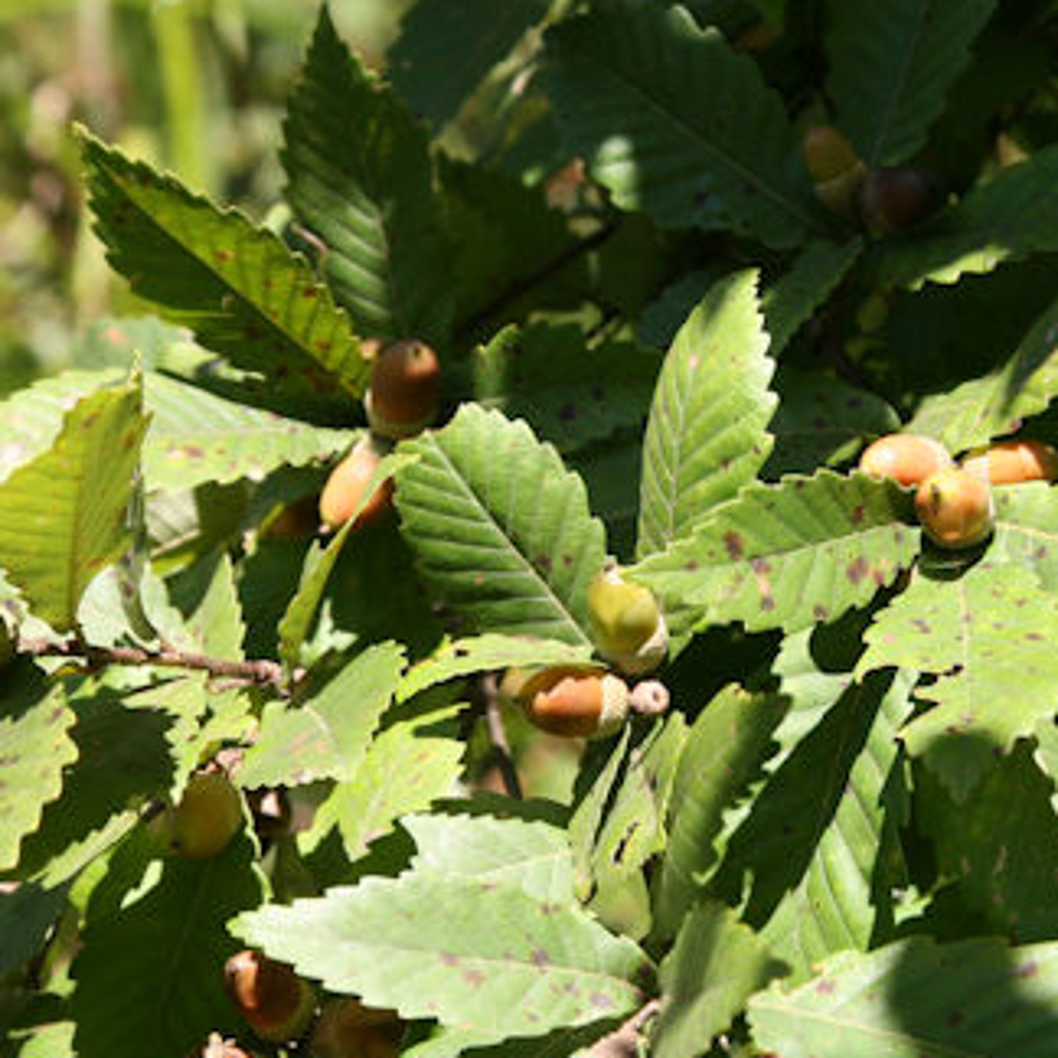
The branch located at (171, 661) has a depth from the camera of 0.48 meters.
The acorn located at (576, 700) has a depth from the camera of 0.45 meters.
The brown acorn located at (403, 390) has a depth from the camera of 0.51 meters.
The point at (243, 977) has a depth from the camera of 0.48 meters.
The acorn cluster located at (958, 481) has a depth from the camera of 0.45 meters.
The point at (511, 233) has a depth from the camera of 0.61 meters.
